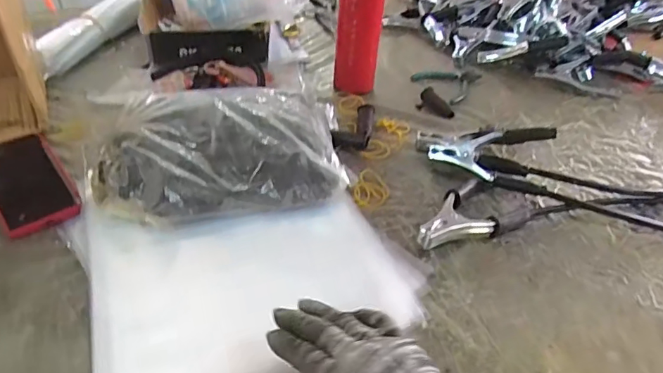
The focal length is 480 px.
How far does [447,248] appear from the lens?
515mm

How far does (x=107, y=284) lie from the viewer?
1.491 ft

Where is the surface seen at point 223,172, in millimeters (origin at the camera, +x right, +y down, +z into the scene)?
(-116, -15, 516)

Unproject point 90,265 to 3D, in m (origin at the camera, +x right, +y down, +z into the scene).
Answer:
(-0.233, 0.077, 0.467)

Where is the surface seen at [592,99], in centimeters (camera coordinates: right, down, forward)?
(42.5, -14.2, 78.5)

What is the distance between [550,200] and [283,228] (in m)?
0.318

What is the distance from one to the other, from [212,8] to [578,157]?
1.902ft

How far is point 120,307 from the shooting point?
43.7 cm

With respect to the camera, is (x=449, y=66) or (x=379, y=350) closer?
(x=379, y=350)

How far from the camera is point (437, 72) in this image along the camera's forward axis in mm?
814

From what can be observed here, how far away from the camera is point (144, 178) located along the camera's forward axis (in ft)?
1.696

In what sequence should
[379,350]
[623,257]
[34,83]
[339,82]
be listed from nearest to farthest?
1. [379,350]
2. [623,257]
3. [34,83]
4. [339,82]

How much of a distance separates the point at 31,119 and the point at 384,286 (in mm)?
511

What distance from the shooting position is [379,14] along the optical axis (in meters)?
0.684

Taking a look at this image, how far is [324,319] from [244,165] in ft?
0.708

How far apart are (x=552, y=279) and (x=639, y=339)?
88 mm

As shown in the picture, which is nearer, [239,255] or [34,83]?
[239,255]

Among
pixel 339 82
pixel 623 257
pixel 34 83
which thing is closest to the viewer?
pixel 623 257

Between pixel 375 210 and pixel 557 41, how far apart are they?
1.585ft

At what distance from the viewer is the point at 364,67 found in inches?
28.87

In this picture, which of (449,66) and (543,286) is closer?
(543,286)

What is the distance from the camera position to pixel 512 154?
2.141 ft

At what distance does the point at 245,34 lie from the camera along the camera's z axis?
0.743 m
